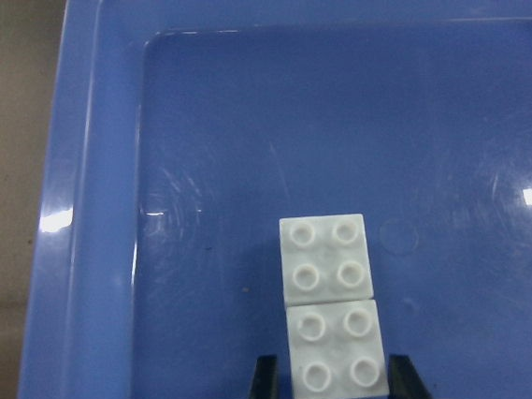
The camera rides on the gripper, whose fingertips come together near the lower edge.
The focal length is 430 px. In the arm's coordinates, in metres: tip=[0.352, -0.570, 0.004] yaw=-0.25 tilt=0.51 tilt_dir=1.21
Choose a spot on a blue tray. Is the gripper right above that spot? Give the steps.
Blue tray: pixel (93, 234)
Spot straight below the gripper: (333, 381)
Error right in the image ≈ -0.089 m
Error up in the image ≈ 0.052 m
Image right, in the arm's axes = (cos(yaw), sin(yaw)) = (cos(-0.25), sin(-0.25)) = (0.969, -0.247)
Image up, in the arm's axes = (-sin(yaw), cos(yaw)) = (0.247, 0.969)
Move = error right × image right + error up × image up = -0.089 × (0.969, -0.247) + 0.052 × (0.247, 0.969) = (-0.073, 0.072) m
Goal = tip + move = (0.352, -0.570) + (-0.073, 0.072) = (0.279, -0.498) m
Length of the move = √((-0.073)² + 0.072²) = 0.103 m
Lined up (within 0.02 m)? 0.103 ≥ 0.02, so no
